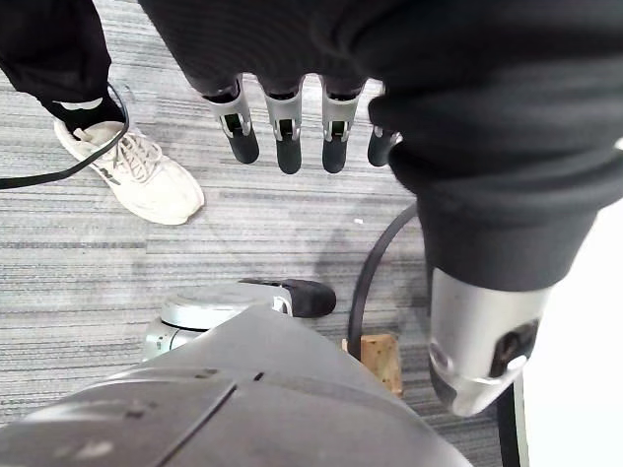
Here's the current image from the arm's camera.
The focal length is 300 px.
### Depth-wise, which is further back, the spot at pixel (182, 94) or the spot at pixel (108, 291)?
The spot at pixel (182, 94)

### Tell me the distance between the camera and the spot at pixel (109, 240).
56.0 centimetres

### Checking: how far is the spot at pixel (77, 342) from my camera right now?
52.1 centimetres

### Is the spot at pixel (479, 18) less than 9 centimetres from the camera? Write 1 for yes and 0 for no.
1

